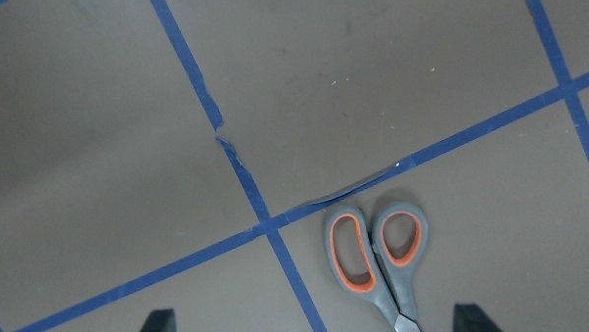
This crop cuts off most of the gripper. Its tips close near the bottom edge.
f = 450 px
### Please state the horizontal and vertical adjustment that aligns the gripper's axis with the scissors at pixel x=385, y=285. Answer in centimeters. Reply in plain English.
To center the scissors at pixel x=385, y=285 on the tool axis, the gripper moves 6.9 cm right and 6.2 cm down.

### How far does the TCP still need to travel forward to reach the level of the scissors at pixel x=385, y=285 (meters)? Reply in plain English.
The scissors at pixel x=385, y=285 lies ahead of the gripper tips, along the gripper axis, by 0.180 m.

